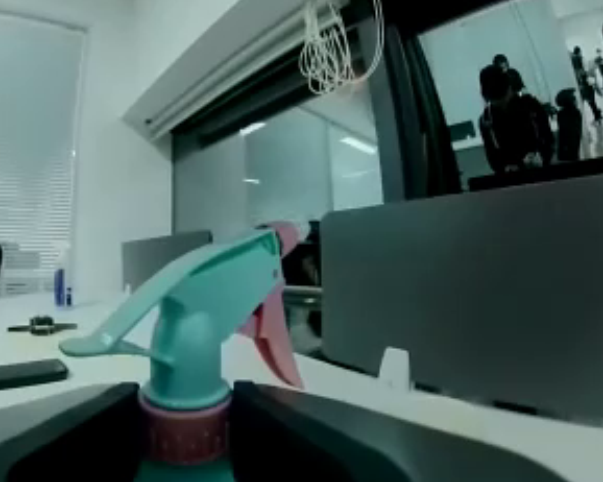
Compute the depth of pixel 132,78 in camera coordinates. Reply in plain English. From where the picture was taken, pixel 132,78 is about 142.9 cm away.
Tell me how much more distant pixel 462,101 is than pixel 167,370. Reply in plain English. Subtracting the depth of pixel 167,370 from that of pixel 462,101 gives 93.2 cm.
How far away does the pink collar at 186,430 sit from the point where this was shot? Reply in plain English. The depth of the pink collar at 186,430 is 8.5 cm.
